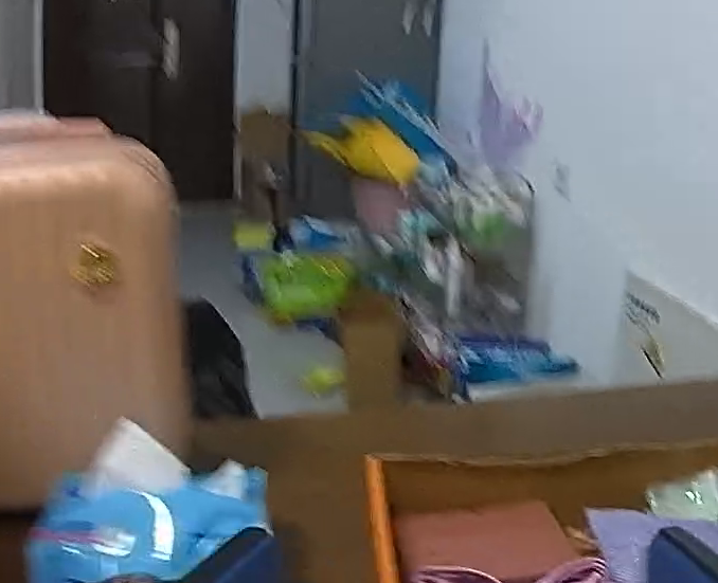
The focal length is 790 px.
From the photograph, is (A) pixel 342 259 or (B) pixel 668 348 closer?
(B) pixel 668 348

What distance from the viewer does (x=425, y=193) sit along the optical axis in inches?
94.16

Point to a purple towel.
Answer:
(640, 551)

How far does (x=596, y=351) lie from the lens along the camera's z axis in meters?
1.84

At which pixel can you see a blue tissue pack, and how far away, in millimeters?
[142, 541], 402 millimeters

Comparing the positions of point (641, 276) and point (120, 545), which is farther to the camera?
point (641, 276)

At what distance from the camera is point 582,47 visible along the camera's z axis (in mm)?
1847

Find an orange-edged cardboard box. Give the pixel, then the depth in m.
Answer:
(388, 572), 0.358 m

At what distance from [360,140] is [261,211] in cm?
156.2

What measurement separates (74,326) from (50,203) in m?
0.08

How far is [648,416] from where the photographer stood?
66.3 cm

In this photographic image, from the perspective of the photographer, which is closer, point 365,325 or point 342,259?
point 365,325

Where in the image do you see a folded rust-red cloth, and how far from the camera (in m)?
(483, 535), 0.448 m

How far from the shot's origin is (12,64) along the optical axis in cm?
388.8

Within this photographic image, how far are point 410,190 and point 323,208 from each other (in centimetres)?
78.0

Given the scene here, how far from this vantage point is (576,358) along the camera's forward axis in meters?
1.95

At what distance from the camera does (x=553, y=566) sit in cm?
41.9

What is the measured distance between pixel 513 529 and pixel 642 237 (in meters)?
1.29

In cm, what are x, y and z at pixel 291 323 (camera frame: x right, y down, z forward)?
(-25.1, 11.6, 294.1)

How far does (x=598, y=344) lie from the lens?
5.996 ft

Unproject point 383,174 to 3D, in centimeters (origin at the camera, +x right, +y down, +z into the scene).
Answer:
(8.1, -40.4, 270.5)
